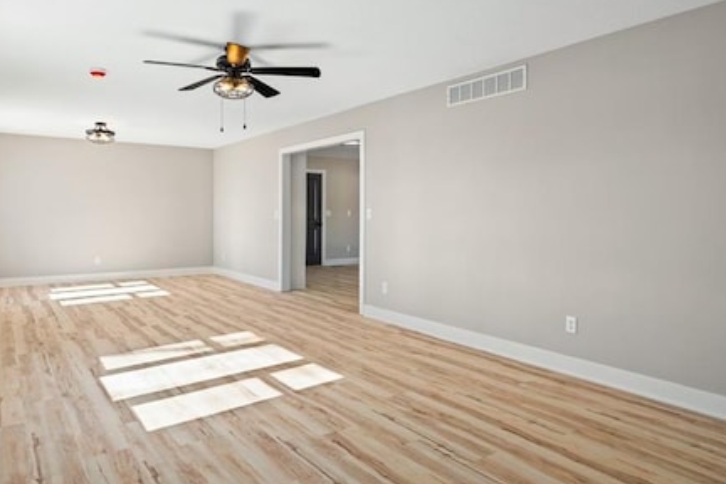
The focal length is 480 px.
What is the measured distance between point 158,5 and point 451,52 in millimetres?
2336

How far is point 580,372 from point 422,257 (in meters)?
1.82

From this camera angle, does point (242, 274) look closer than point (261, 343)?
No

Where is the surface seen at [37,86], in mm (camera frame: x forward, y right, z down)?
(4643, -3478, -1658)

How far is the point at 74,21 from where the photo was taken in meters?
3.04

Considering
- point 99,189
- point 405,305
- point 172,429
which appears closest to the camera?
point 172,429

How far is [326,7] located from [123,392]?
295 centimetres

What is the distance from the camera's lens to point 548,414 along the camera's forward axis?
3207 mm

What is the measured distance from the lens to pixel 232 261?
8959mm

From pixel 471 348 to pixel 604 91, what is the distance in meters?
2.44

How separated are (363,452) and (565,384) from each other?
191 centimetres

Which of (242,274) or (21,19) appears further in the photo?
(242,274)

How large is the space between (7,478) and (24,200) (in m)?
7.03

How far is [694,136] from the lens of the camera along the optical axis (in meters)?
3.34

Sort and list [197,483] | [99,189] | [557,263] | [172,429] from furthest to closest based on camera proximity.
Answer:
[99,189]
[557,263]
[172,429]
[197,483]

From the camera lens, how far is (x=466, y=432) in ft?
9.44

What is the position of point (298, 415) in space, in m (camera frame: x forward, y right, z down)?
(2.97, -0.41, 1.06)

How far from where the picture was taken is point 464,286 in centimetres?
478

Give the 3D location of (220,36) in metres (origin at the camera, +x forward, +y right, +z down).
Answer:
(3.41, -1.08, -1.55)

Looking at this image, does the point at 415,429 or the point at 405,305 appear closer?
the point at 415,429

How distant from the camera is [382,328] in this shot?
5.34 m

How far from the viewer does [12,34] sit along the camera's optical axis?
10.6 ft

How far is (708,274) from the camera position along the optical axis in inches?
131
